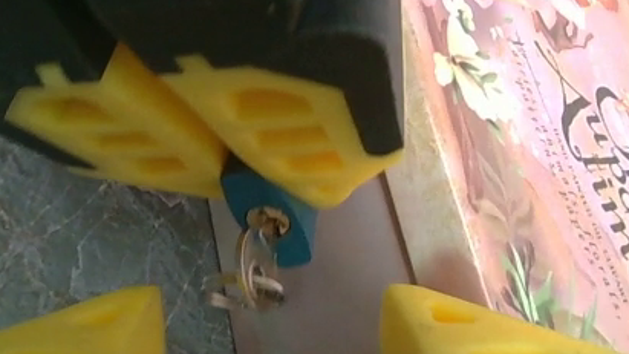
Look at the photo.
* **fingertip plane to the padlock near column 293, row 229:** 0.7 in
